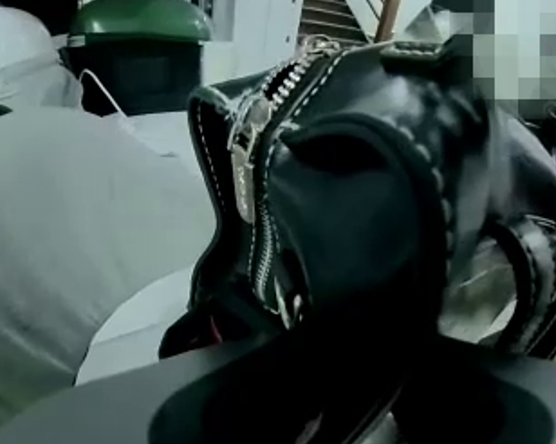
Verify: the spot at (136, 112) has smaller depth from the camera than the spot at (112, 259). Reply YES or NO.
NO
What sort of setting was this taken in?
A cluttered indoor space
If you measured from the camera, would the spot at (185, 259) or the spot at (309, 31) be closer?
spot at (185, 259)
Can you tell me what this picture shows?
A black, leather-looking bag with a partly open metal zipper and light stitching sits in front of the camera, with pale rounded shapes and a dark container with a green top behind it.
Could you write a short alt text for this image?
A black leather-like item with a metal zipper and pale stitching, seen up close.
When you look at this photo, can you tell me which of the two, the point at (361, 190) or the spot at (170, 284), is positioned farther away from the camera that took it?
spot at (170, 284)
